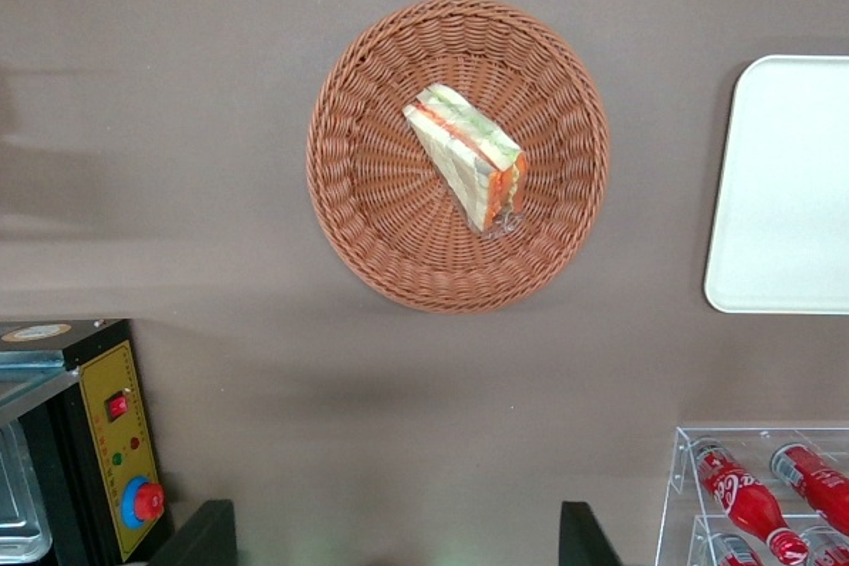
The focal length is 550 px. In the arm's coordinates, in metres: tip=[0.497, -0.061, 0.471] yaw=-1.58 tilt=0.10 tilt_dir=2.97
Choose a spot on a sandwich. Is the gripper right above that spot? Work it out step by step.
Sandwich: pixel (468, 155)
Where the gripper would land: (436, 270)
Gap right in the picture ≈ 0.032 m
Gap up in the picture ≈ 0.115 m
Picture right, in the arm's axes = (cos(yaw), sin(yaw)) = (cos(-1.58), sin(-1.58)) = (-0.009, -1.000)
Picture up, in the arm's axes = (-sin(yaw), cos(yaw)) = (1.000, -0.009)
Move = gap right × picture right + gap up × picture up = 0.032 × (-0.009, -1.000) + 0.115 × (1.000, -0.009) = (0.115, -0.033) m
Goal = tip + move = (0.497, -0.061) + (0.115, -0.033) = (0.612, -0.094) m
Distance to move = √(0.115² + (-0.033)²) = 0.120 m
Lined up (within 0.02 m)? 0.120 ≥ 0.02, so no
